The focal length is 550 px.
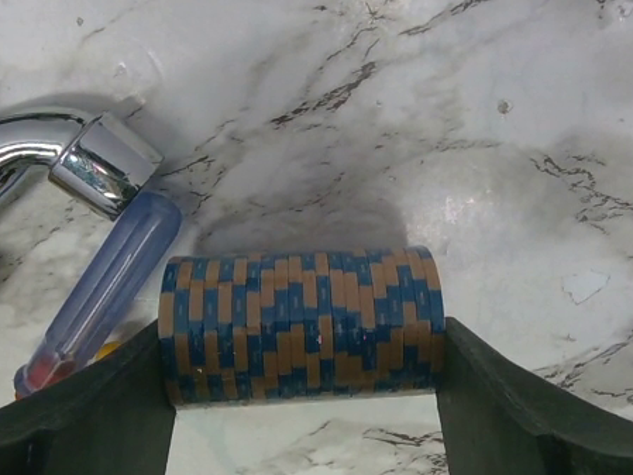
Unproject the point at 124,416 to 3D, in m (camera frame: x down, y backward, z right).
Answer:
(0.032, -0.099, -0.034)

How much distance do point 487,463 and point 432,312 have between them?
0.043 m

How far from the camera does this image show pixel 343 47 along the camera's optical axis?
0.143 metres

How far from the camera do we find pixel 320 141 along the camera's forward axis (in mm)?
151

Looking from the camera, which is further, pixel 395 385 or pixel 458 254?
pixel 458 254

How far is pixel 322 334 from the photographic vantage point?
0.127 meters

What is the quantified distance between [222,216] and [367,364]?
0.059m

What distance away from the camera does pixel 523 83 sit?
149mm

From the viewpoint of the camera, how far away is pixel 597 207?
16.3 centimetres

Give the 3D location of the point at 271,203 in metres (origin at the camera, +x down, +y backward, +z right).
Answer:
(-0.009, -0.155, -0.012)

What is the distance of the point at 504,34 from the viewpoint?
14.4 cm

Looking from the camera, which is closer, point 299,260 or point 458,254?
point 299,260

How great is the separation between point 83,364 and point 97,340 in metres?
0.010

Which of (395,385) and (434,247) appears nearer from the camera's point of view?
(395,385)

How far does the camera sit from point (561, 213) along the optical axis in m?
0.163

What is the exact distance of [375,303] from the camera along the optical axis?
130 millimetres

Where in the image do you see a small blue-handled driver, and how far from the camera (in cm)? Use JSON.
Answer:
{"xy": [106, 289], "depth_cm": 14.8}
